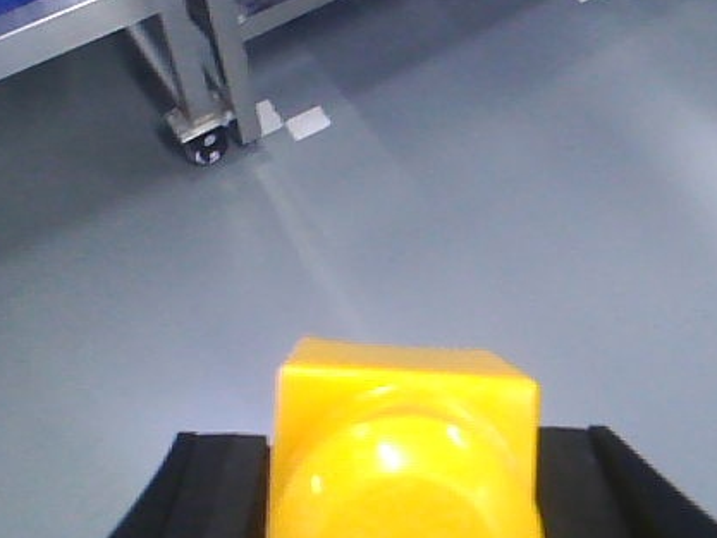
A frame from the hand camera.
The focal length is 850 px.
[INFO] pixel column 315, row 45 distance to camera: 5.0 feet.
[INFO] camera-to-pixel column 640, row 346 distance: 4.0 feet.
[INFO] pixel column 657, row 516 depth value: 0.3 feet.
